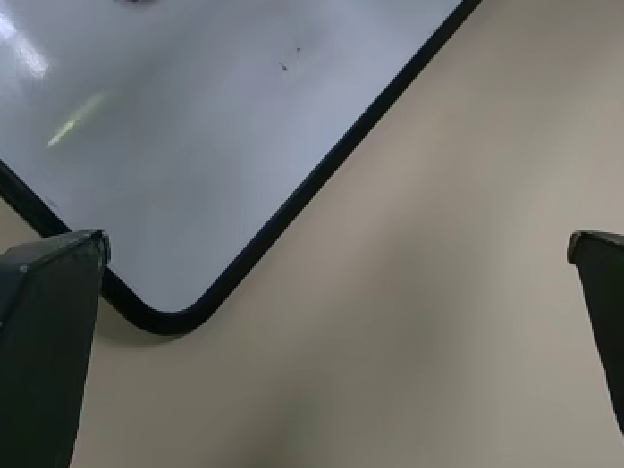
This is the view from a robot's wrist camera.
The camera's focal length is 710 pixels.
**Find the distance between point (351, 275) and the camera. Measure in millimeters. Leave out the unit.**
166

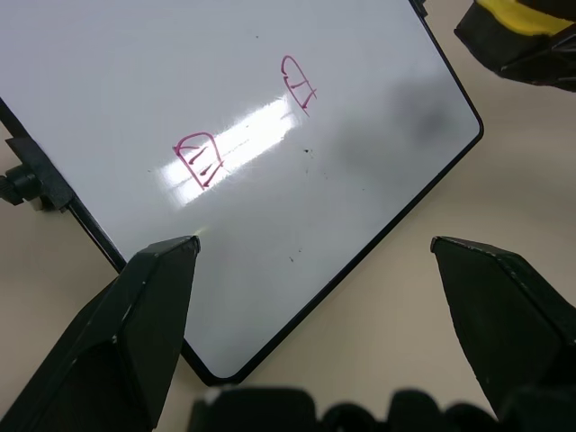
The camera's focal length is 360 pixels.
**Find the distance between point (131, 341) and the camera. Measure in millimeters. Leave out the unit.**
61

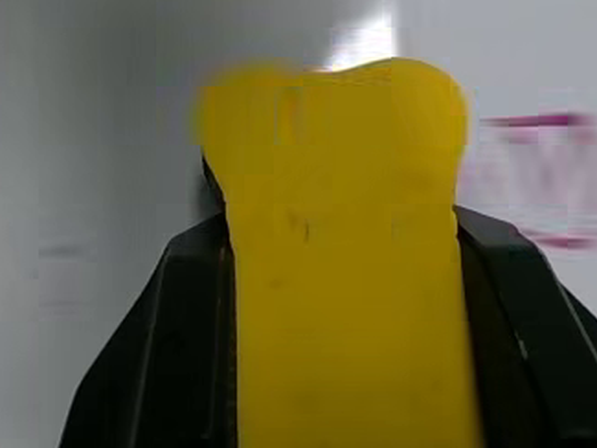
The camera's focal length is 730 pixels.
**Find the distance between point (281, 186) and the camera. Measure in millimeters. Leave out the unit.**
87

